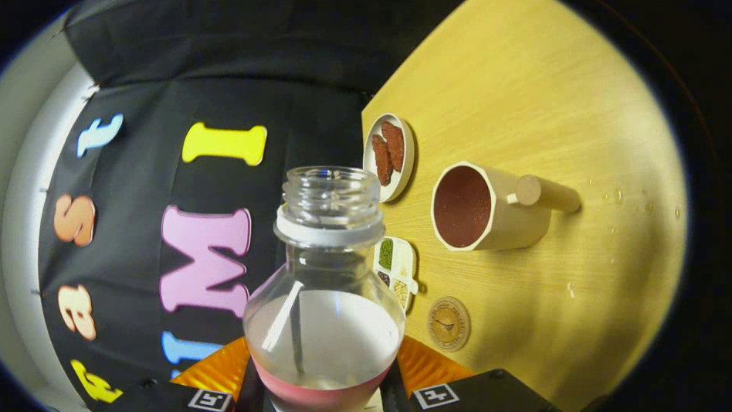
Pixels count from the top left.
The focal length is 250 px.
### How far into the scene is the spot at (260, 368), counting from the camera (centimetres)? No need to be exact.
Around 8cm

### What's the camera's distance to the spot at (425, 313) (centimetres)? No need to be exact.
Around 39cm

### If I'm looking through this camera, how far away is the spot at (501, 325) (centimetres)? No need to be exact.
Around 24cm

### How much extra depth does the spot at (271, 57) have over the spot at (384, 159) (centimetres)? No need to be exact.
Around 19cm

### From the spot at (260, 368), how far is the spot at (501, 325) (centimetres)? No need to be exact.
Around 28cm

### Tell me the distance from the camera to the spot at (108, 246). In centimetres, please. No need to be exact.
Around 51cm

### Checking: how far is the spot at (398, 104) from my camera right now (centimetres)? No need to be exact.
Around 58cm

